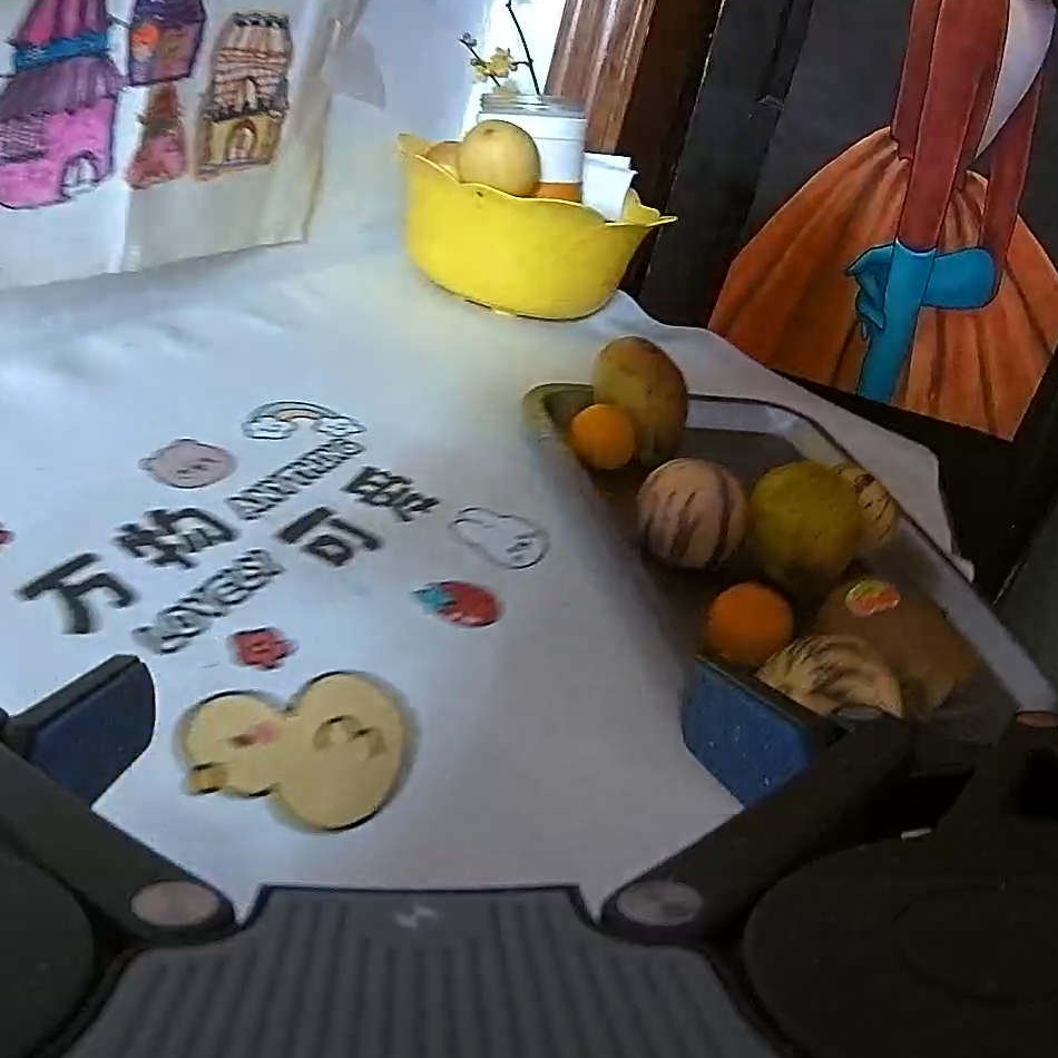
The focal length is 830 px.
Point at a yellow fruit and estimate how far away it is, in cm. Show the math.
Pixel: (499, 156)
Edge pixels: (460, 145), (541, 166)
Size in the image = sqrt((541 - 460)^2 + (166 - 145)^2) = 84 px
Physical size: about 5.5 cm
Depth = focal length * physical size / size in the image = 830 * 5.5 / 84 = 54.3 cm
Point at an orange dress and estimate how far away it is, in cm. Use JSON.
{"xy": [913, 186], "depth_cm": 85.6}
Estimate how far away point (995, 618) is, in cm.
32.4
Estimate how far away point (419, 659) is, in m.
0.27
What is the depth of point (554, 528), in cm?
35.8
